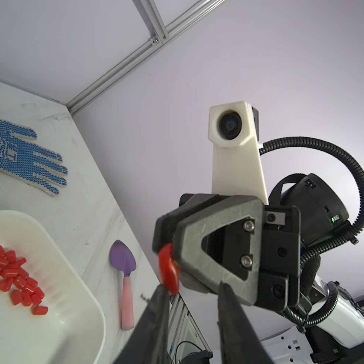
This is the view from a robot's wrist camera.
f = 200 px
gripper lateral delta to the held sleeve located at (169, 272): left 12 millimetres
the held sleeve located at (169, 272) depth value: 88 millimetres
